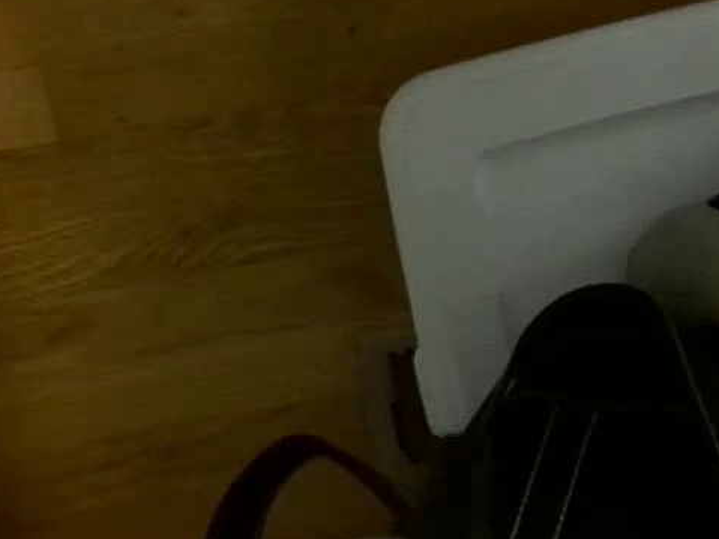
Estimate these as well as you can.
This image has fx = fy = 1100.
depth of the point at 105,78
Answer:
88.9 centimetres.
Compared with the point at 230,400, is the point at 482,302 farther from the camera? Reply YES or NO.
Answer:
NO.
what depth is the point at 317,224 at
Answer:
87.9 centimetres.
